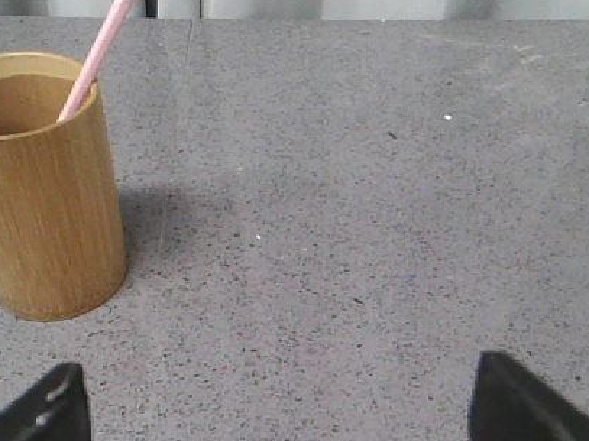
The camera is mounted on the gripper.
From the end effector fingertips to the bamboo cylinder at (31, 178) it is twenty-five centimetres.
